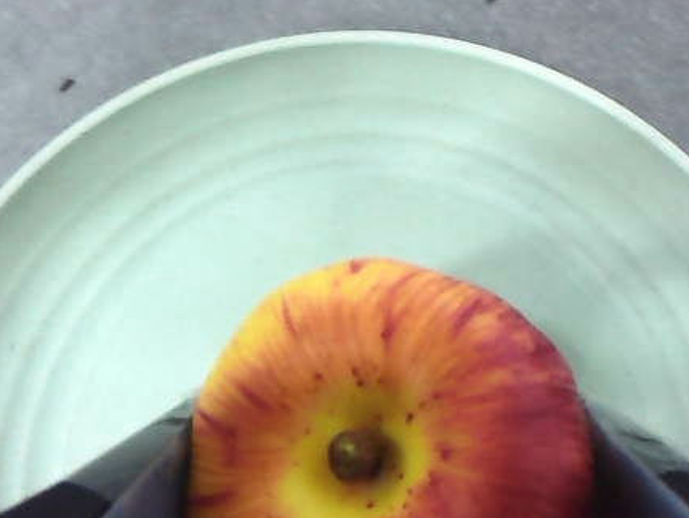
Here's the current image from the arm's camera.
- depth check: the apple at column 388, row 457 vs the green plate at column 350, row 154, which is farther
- the green plate
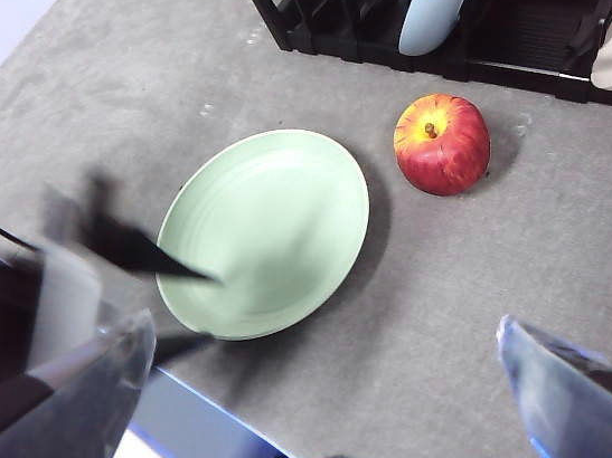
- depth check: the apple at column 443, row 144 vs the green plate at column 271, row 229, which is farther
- the green plate
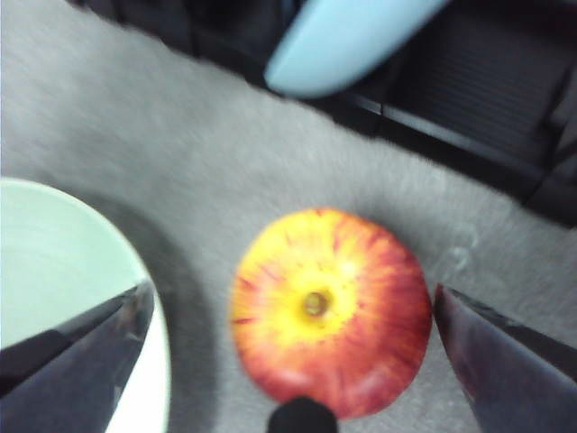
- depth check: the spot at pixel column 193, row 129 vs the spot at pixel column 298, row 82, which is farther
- the spot at pixel column 193, row 129
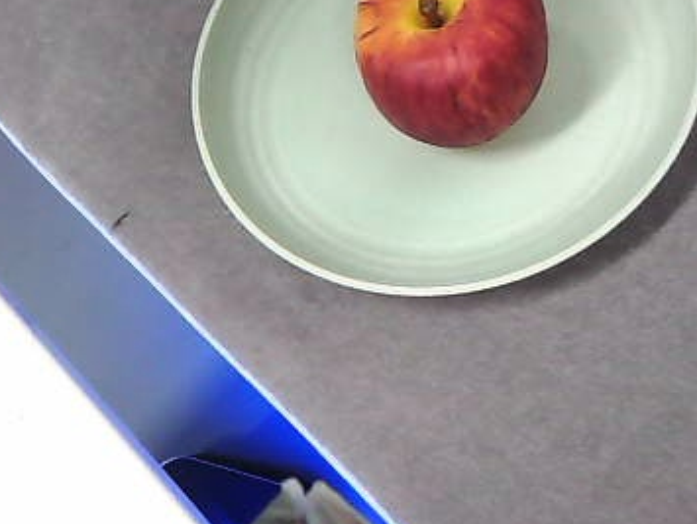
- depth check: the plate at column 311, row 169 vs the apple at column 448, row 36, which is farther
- the plate
